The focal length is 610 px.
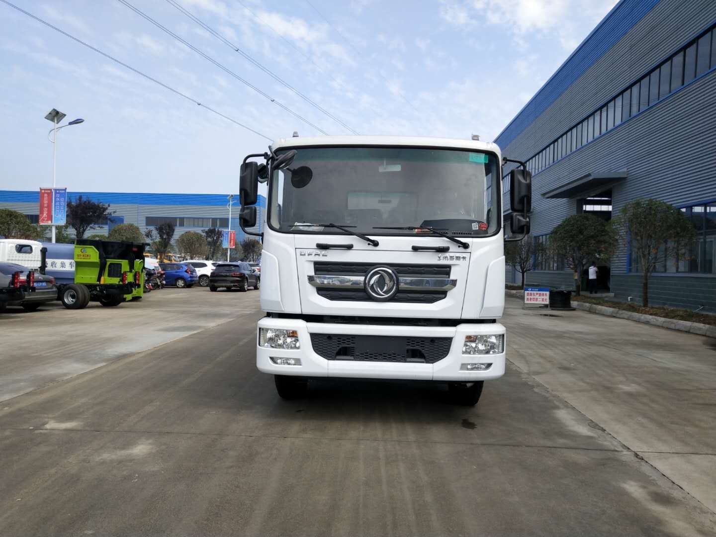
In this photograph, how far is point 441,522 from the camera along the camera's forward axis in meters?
3.48

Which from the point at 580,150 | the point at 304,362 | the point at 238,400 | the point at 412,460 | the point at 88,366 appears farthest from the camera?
the point at 580,150

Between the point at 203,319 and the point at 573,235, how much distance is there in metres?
16.8

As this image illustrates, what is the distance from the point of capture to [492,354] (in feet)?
18.0

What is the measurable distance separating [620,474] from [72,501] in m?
3.73

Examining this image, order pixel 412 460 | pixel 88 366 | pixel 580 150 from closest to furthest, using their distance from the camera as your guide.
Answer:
pixel 412 460
pixel 88 366
pixel 580 150

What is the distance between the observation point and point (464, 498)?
3.85 metres

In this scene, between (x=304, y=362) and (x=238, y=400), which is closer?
(x=304, y=362)

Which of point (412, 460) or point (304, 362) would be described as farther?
point (304, 362)

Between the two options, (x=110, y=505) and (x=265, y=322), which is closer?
(x=110, y=505)

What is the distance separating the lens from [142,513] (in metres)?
3.51

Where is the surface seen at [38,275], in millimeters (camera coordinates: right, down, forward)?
(-8977, 188, 16984)

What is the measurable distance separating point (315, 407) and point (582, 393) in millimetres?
3380

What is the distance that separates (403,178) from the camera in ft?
18.9

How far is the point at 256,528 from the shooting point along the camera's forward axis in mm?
3352

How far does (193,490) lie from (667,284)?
20.4 m

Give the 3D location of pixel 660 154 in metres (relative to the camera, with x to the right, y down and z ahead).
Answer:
(11.23, -4.22, 22.50)

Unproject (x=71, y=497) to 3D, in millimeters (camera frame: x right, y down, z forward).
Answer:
(-1756, 1408, 3715)

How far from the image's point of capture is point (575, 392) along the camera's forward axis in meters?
7.50

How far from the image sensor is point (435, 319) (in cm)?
553

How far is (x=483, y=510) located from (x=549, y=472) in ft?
3.22

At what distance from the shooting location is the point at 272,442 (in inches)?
197

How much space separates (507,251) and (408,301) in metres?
33.7
